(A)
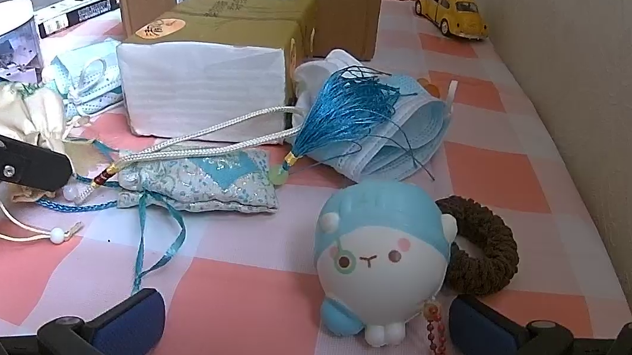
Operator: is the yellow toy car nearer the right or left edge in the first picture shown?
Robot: right
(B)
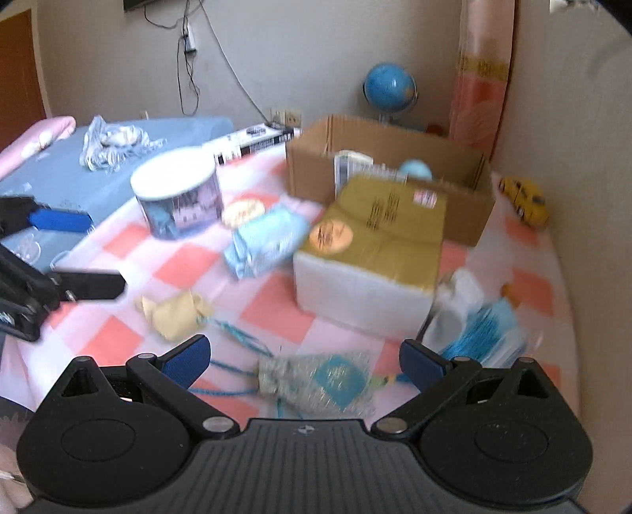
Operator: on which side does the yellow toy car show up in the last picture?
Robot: right
